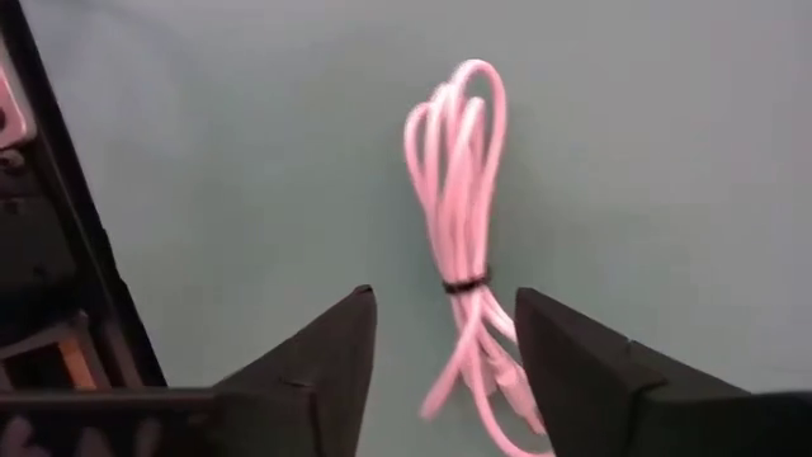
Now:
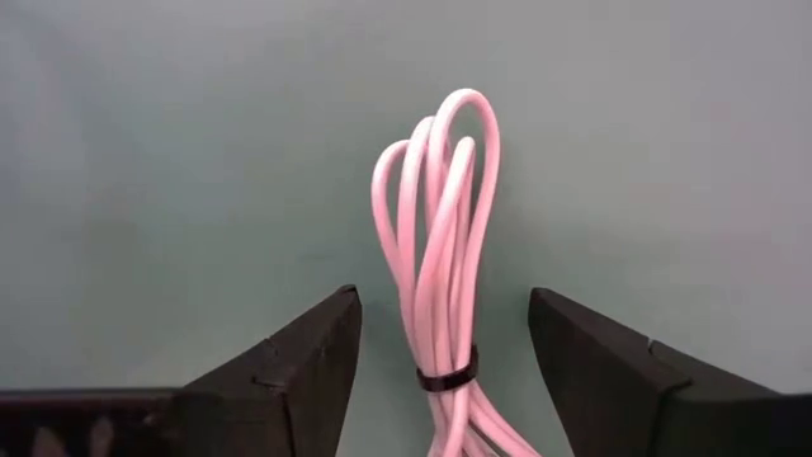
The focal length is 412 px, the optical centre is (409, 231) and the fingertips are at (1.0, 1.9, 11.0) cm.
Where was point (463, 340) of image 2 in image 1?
[478, 253]
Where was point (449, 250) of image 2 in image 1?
[466, 179]
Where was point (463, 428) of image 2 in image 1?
[478, 324]
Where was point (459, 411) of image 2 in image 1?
[475, 311]
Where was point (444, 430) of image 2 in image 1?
[462, 325]
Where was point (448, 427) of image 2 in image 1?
[465, 323]
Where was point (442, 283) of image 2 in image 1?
[460, 205]
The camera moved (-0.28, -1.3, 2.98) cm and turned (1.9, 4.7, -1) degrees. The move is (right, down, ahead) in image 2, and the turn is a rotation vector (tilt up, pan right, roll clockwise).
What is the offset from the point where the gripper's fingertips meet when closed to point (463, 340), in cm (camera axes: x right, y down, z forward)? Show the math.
Same point in image 1: (478, 253)
Lens distortion: small
Corrected for the turn = (478, 253) rotated by (-1.9, -4.7, 1) degrees = (443, 267)
Shift in y = 267 - 340 = -73 px
Pixels from centre = 267 - 231 = 36 px
Depth = (focal length * move down - pixels from centre * move ahead) / shift = (412 * (-1.3) - 36 * 2.98) / (-73) = (-535.6 - 107.28) / (-73) = -642.88 / (-73) = 8.8 cm
Right of the camera = (x - centre x) * depth / focal length = (463 - 409) * 8.8 / 412 = 1.2 cm
Down from the camera = (y - centre y) * depth / focal length = (340 - 231) * 8.8 / 412 = 2.3 cm
From the fingertips = (right, down, depth) - fingertips = (1.2, 2.3, 8.8) - (1.0, 1.9, 11.0) = (0.2, 0.4, -2.2) cm
Between the fingers? yes
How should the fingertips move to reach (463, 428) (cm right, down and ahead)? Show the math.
Same point in image 1: (478, 324)
Lens distortion: small
Corrected for the turn = (478, 324) rotated by (-1.9, -4.7, 1) degrees = (442, 338)
Shift in y = 338 - 428 = -90 px
Pixels from centre = 338 - 231 = 107 px
Depth = (focal length * move down - pixels from centre * move ahead) / shift = (412 * (-1.3) - 107 * 2.98) / (-90) = (-535.6 - 318.86) / (-90) = -854.46 / (-90) = 9.5 cm
Right of the camera = (x - centre x) * depth / focal length = (463 - 409) * 9.5 / 412 = 1.2 cm
Down from the camera = (y - centre y) * depth / focal length = (428 - 231) * 9.5 / 412 = 4.5 cm
From the fingertips = (right, down, depth) - fingertips = (1.2, 4.5, 9.5) - (1.0, 1.9, 11.0) = (0.2, 2.6, -1.5) cm
Between the fingers? no
